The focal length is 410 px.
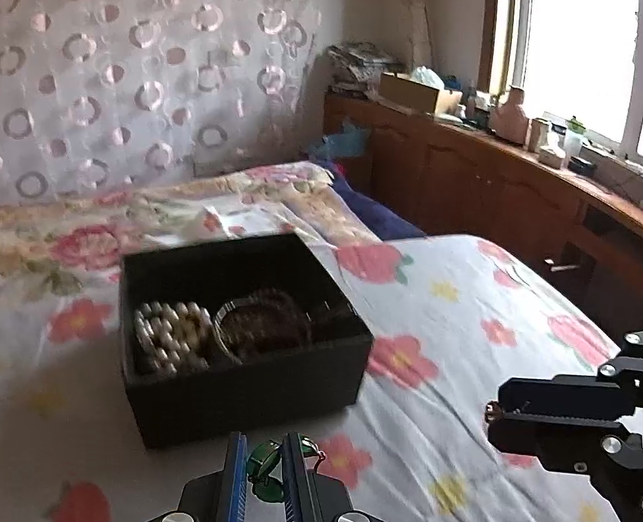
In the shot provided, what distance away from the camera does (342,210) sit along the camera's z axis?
1.182 meters

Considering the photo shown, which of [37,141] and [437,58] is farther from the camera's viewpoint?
[437,58]

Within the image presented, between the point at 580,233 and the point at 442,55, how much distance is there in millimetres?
1267

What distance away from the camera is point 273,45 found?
1864 mm

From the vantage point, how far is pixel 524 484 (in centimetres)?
19.3

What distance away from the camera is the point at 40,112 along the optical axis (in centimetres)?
143.4

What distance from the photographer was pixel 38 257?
2.713ft

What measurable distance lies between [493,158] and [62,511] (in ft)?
5.113

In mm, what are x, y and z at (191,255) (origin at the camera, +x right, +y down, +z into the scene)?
(-90, -6, 272)

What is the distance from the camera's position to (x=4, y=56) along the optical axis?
1210 mm

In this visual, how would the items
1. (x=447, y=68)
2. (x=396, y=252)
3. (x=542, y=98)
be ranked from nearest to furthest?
1. (x=396, y=252)
2. (x=542, y=98)
3. (x=447, y=68)

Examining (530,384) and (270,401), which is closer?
(530,384)

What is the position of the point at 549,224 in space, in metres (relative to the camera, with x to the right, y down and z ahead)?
(0.780, -0.161, 1.236)

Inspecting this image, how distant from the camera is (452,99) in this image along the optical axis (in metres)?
1.682

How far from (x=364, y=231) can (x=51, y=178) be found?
1.501 m

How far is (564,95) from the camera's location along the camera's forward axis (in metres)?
1.540

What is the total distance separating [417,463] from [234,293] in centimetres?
17.6

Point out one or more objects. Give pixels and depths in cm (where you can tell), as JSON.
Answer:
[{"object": "floral strawberry-print cover", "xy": [463, 317], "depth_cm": 33.2}, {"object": "black open box", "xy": [252, 383], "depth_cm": 18.6}, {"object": "wooden cabinet", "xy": [529, 185], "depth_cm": 127.8}, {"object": "silver bead bracelet", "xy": [170, 334]}]
